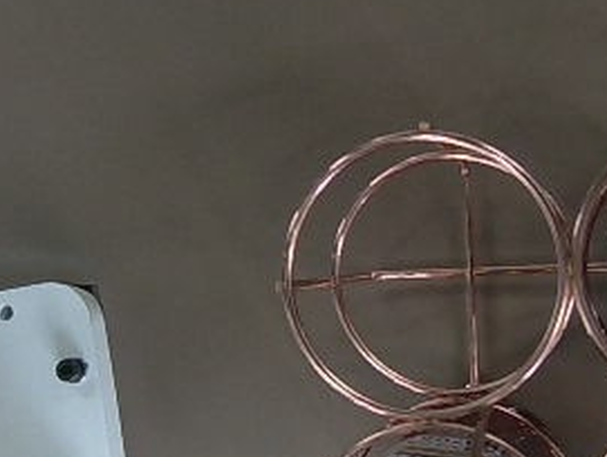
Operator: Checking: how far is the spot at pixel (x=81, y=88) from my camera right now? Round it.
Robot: 48 cm.
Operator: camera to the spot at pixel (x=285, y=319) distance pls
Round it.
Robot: 44 cm.
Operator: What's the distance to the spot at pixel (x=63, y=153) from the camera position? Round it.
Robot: 48 cm.
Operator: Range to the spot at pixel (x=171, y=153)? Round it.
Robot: 46 cm.
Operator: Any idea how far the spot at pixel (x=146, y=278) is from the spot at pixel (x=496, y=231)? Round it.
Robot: 15 cm.
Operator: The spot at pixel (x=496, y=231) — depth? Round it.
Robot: 42 cm.
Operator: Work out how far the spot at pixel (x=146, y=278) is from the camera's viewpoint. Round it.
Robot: 46 cm.
